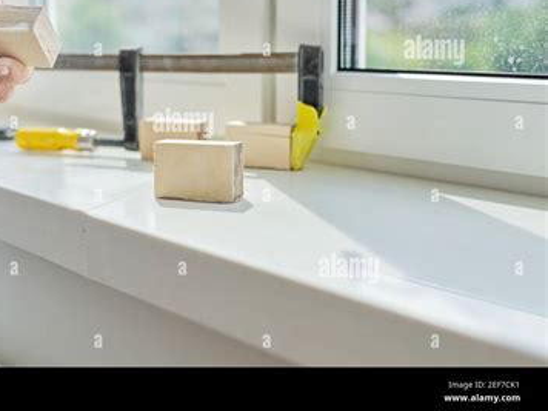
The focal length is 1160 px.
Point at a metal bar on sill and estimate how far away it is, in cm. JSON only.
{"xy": [188, 62], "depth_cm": 122.0}
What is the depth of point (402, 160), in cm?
114.5
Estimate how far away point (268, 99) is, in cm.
125.6
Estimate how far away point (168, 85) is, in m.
1.361
